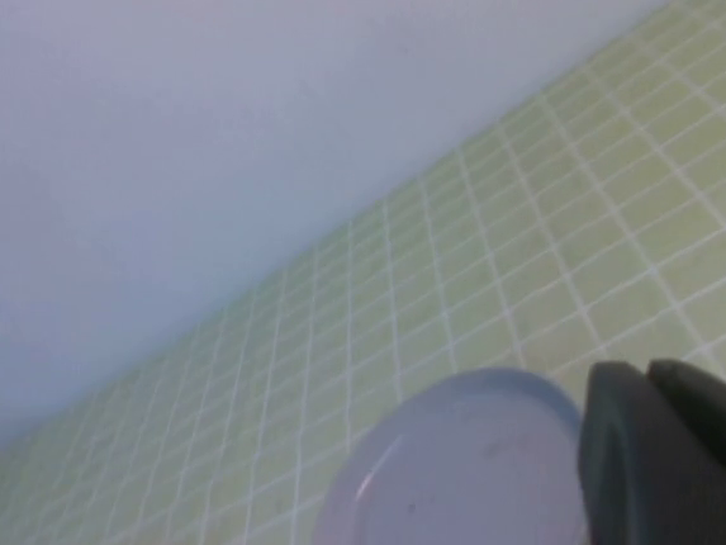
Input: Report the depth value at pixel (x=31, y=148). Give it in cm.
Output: It's 75.5 centimeters away.
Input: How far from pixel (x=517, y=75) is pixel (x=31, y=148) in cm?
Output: I'd say 47.2 centimeters.
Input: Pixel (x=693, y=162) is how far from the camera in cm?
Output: Depth: 50.0 centimeters.
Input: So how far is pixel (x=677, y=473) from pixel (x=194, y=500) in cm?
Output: Close to 59.7 centimeters.
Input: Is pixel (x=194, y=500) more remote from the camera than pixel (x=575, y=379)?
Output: yep
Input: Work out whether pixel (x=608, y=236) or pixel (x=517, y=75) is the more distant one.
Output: It would be pixel (x=517, y=75).
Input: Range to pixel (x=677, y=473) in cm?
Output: Depth: 8.3 centimeters.
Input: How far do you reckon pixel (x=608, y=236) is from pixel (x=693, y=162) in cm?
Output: Best guess: 7.0 centimeters.
